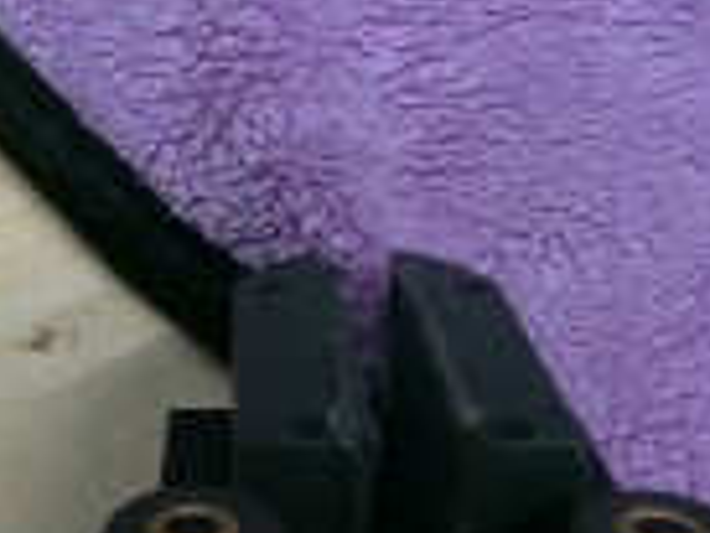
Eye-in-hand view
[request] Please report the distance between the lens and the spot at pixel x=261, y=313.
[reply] 8.9 cm or so.
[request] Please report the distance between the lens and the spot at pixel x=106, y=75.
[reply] 13.0 cm or so.
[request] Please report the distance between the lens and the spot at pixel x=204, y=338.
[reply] 11.3 cm or so.
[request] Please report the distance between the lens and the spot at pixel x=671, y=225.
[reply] 11.7 cm or so.
